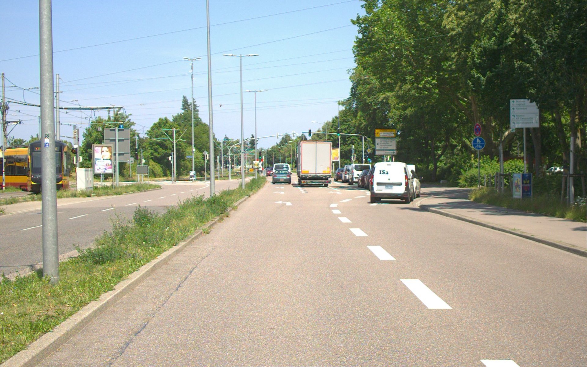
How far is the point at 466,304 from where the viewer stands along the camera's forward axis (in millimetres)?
12007

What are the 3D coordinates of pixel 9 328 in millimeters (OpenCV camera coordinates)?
(-2483, 1301, 9216)

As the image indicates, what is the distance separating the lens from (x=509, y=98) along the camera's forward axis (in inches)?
1593

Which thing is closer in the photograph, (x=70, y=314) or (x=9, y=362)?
(x=9, y=362)

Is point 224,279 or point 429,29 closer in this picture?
point 224,279

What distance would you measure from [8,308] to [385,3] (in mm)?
63143

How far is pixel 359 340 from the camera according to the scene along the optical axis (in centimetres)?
939

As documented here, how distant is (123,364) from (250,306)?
3.48 metres

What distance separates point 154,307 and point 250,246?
9094mm

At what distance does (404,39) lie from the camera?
70367 millimetres

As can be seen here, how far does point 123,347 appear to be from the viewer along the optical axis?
29.3 ft

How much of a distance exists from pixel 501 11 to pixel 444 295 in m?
34.2

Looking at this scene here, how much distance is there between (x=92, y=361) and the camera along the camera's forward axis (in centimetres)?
826

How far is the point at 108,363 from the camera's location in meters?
8.26

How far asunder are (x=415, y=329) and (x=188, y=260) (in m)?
7.58

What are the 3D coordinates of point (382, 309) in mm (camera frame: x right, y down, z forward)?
(982, 1405, 11397)

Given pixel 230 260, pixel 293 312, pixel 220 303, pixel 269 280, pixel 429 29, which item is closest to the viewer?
pixel 293 312

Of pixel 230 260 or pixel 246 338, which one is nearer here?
pixel 246 338

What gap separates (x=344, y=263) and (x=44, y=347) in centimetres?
897

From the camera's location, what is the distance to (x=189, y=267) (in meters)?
16.0

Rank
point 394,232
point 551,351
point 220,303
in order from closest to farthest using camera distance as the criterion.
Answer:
point 551,351 < point 220,303 < point 394,232

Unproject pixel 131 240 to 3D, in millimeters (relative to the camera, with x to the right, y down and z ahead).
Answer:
(-2888, 1085, 18947)

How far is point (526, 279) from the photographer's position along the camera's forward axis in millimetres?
14719
